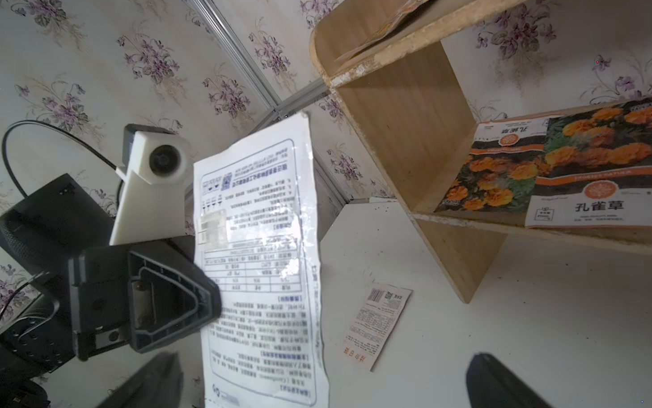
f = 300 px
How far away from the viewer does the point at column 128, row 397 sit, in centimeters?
7.5 cm
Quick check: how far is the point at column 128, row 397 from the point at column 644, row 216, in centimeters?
36.1 cm
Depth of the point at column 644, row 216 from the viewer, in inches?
10.0 in
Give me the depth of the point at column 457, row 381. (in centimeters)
46.0 cm
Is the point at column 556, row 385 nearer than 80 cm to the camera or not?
Yes
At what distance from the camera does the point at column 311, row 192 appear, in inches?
5.3 in
